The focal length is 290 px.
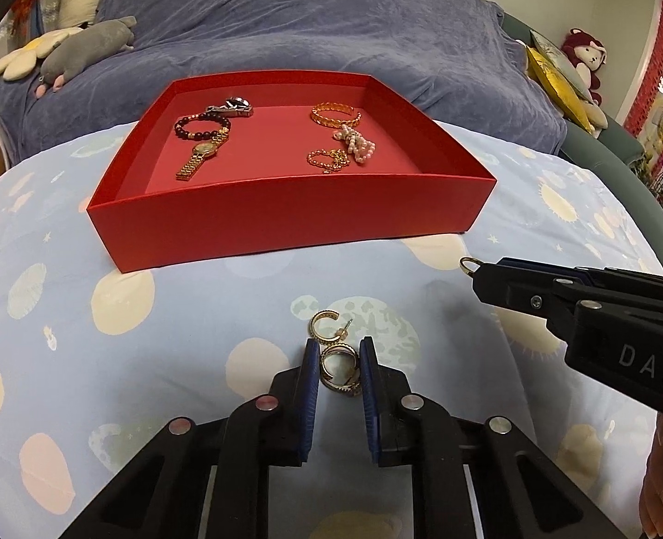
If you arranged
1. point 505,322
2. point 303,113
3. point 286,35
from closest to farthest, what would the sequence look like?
1. point 505,322
2. point 303,113
3. point 286,35

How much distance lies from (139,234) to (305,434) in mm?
121

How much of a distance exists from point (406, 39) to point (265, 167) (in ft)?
3.593

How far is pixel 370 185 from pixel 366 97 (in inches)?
9.65

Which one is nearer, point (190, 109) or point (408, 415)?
point (408, 415)

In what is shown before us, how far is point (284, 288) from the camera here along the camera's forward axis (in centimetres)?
14.8

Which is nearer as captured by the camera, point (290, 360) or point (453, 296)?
point (290, 360)

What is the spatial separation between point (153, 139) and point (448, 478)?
281 mm

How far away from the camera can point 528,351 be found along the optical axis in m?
0.141

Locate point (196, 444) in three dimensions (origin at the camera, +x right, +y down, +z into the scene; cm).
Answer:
(-3.7, 4.6, 6.0)

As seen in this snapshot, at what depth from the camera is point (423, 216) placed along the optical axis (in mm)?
171

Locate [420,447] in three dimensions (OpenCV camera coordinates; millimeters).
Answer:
(22, 44, 59)

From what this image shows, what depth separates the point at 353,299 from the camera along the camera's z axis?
0.149 meters

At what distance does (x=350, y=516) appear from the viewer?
82 millimetres

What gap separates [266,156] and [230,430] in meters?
0.214

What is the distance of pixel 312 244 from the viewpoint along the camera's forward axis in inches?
6.50

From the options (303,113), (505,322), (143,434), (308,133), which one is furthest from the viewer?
(303,113)

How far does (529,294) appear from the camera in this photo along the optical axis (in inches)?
3.54

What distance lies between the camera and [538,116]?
782mm

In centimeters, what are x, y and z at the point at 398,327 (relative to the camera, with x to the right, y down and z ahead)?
(3.4, 3.0, 14.2)

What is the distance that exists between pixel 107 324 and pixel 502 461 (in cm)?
17.5

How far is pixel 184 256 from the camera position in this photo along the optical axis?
143 millimetres

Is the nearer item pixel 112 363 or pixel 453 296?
pixel 112 363
